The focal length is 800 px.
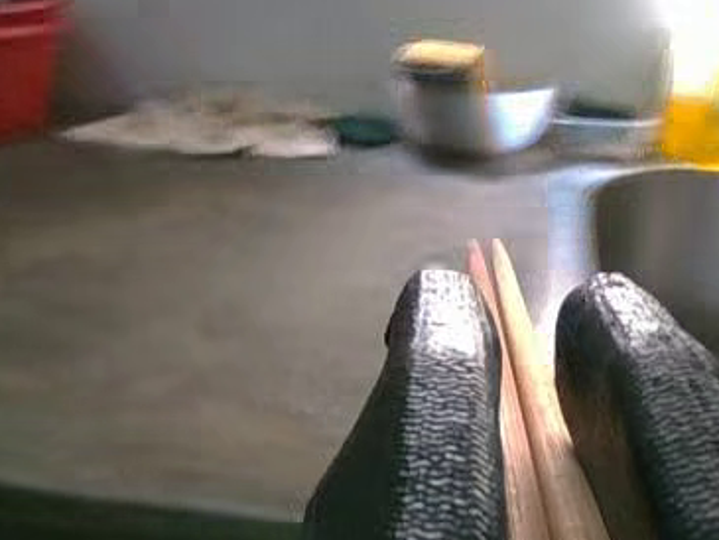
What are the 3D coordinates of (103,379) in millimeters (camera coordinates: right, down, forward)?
(-90, 38, 298)

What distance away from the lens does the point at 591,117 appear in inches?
25.91

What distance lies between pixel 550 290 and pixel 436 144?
27.7 cm

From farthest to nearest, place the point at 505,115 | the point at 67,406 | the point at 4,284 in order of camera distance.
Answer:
1. the point at 505,115
2. the point at 4,284
3. the point at 67,406

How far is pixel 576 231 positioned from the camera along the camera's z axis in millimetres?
460

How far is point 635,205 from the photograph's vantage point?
0.591 metres

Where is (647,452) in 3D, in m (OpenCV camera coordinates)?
(0.024, 0.015, 0.065)

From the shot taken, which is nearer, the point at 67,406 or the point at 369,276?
the point at 67,406

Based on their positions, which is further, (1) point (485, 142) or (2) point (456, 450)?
(1) point (485, 142)

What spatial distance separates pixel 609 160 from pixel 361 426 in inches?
23.21

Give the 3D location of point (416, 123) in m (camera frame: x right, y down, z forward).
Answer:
(0.045, -0.117, 0.630)

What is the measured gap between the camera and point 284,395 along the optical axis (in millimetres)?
285

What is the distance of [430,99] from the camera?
1.991ft

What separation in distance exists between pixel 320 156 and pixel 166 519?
0.419 meters

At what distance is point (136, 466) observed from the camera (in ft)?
0.815

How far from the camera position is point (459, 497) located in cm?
6.1

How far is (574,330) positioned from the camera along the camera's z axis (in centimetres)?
9.0

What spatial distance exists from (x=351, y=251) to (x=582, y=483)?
349mm

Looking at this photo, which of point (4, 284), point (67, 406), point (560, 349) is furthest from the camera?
point (4, 284)

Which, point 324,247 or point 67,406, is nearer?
point 67,406

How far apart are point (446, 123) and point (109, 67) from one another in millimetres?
393

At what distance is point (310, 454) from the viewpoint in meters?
0.251

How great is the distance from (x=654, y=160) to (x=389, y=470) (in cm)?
61.4
